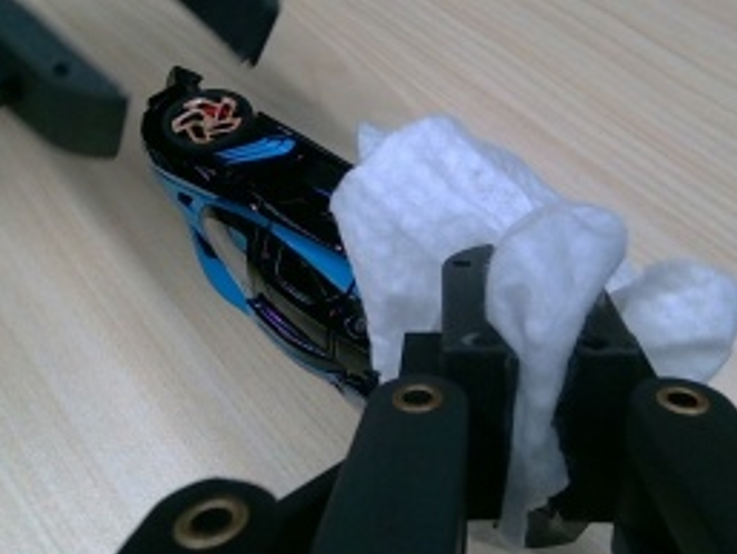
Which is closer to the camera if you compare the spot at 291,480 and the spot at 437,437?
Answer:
spot at 437,437
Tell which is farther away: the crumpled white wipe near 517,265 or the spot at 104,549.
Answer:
spot at 104,549
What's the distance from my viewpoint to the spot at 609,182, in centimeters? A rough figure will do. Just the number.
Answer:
22
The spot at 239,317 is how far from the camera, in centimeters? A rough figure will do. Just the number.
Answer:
20
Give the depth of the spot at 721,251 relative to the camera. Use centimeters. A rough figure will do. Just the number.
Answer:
19
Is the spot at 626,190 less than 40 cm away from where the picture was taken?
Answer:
yes
